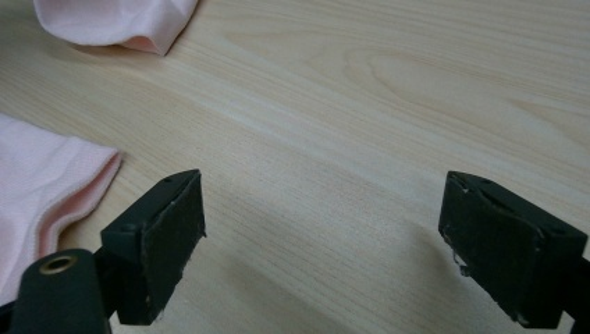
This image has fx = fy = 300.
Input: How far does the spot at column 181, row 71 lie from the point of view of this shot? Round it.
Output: About 17 cm
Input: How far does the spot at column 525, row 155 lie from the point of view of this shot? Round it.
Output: About 12 cm
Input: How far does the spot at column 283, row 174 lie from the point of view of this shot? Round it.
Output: About 13 cm
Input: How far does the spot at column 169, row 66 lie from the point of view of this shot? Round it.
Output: About 18 cm
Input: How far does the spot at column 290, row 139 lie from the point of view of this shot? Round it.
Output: About 14 cm
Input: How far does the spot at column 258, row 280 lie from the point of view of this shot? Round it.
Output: About 11 cm
